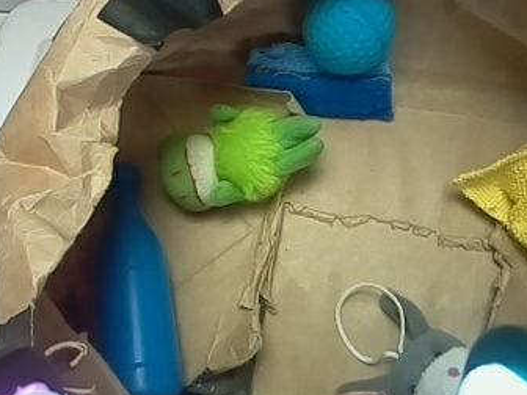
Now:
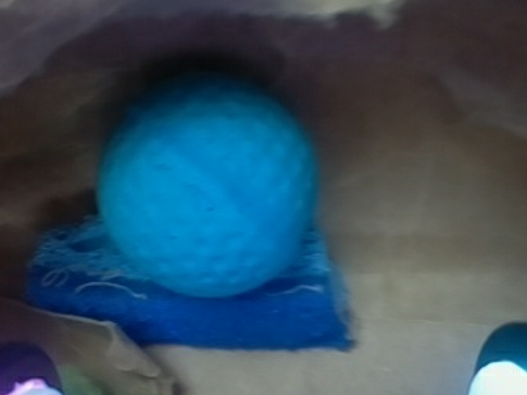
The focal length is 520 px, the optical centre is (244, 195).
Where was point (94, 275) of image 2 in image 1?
[282, 69]
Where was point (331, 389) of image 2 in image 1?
[381, 137]
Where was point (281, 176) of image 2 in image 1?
[386, 21]
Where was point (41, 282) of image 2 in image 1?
[255, 71]
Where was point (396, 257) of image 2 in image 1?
[416, 80]
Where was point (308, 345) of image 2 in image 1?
[371, 116]
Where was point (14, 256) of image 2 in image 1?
[217, 67]
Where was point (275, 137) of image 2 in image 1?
[385, 5]
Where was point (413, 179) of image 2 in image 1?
[429, 40]
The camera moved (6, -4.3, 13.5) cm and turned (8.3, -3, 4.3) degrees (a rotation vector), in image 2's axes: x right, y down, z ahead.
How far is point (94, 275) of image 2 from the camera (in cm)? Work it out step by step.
Same point in image 1: (282, 69)
Lens distortion: small
Corrected for the turn = (282, 69) rotated by (-8.3, 3, -4.3) degrees = (302, 143)
Disparity in x = 302 - 94 = 208 px
Pixels from centre = 302 - 244 = 58 px
Depth = (focal length * move right - pixels from centre * move ahead) / disparity = (520 * 6 - 58 * 13.5) / 208 = (3120 - 783) / 208 = 2337 / 208 = 11.2 cm
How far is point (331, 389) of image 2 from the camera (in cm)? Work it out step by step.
Same point in image 1: (381, 137)
Lens distortion: small
Corrected for the turn = (381, 137) rotated by (-8.3, 3, -4.3) degrees = (408, 201)
Disparity in y = 201 - 389 = -188 px
Pixels from centre = 201 - 195 = 6 px
Depth = (focal length * move down - pixels from centre * move ahead) / disparity = (520 * (-4.3) - 6 * 13.5) / (-188) = (-2236 - 81) / (-188) = -2317 / (-188) = 12.3 cm
